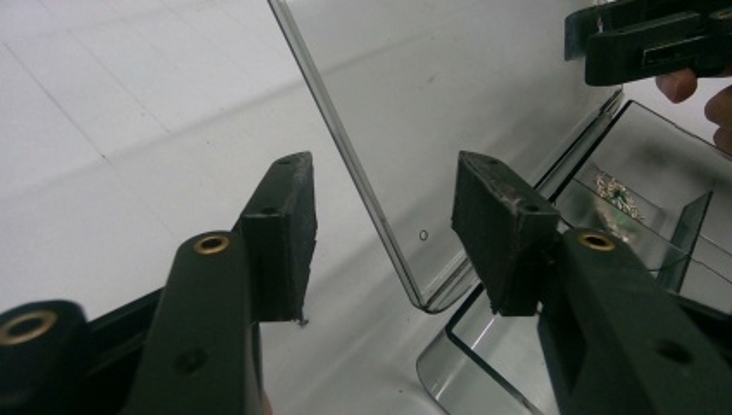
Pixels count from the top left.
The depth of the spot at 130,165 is 0.170 m.
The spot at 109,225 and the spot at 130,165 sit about 0.033 m from each other.
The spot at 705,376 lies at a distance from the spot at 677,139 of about 0.195 m.
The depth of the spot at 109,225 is 0.150 m.
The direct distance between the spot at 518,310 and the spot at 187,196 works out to 0.143 m.
